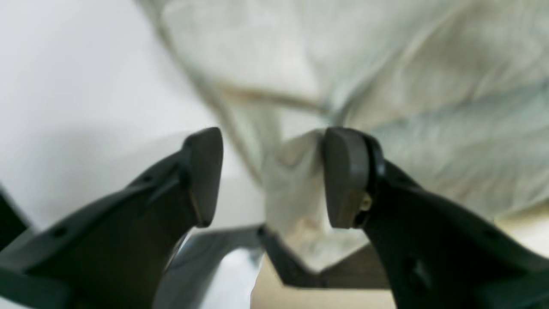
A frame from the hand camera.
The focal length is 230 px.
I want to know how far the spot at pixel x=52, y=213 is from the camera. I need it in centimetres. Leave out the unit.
24.0

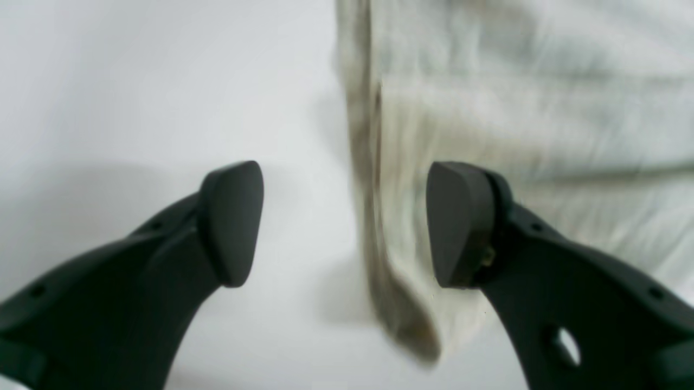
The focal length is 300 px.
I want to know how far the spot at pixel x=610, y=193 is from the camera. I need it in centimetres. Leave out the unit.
16.3

